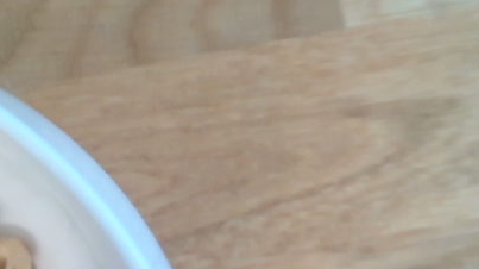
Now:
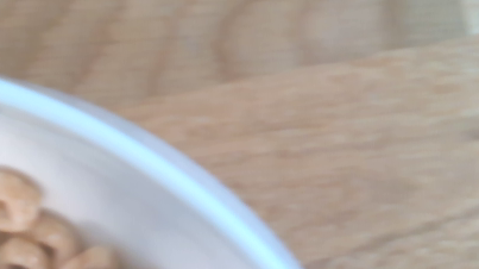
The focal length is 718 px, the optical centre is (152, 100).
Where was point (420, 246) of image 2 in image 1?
[301, 210]
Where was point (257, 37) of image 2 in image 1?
[164, 27]
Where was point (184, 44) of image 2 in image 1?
[101, 32]
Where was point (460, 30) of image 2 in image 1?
[337, 24]
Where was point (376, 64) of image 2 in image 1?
[266, 52]
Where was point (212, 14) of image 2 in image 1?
[125, 6]
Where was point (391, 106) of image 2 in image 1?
[279, 88]
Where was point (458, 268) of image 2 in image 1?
[333, 229]
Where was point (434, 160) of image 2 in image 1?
[314, 135]
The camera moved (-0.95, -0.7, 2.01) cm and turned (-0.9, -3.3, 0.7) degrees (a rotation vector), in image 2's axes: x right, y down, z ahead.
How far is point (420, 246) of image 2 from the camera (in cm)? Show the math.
Same point in image 1: (301, 210)
Lens distortion: small
With the camera's turn undone = (301, 210) rotated by (0.9, 3.3, -0.7) degrees = (346, 198)
Disparity in x = 346 - 420 = -74 px
Pixels from centre = 346 - 152 = 194 px
Depth = (focal length * move right - pixels from centre * move ahead) / disparity = (718 * (-0.95) - 194 * 2.01) / (-74) = (-682.1 - 389.94) / (-74) = -1072.04 / (-74) = 14.5 cm
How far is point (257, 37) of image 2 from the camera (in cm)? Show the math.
Same point in image 1: (164, 27)
Lens distortion: small
With the camera's turn undone = (164, 27) rotated by (0.9, 3.3, -0.7) degrees = (205, 15)
Disparity in x = 205 - 257 = -52 px
Pixels from centre = 205 - 152 = 53 px
Depth = (focal length * move right - pixels from centre * move ahead) / disparity = (718 * (-0.95) - 53 * 2.01) / (-52) = (-682.1 - 106.53) / (-52) = -788.63 / (-52) = 15.2 cm
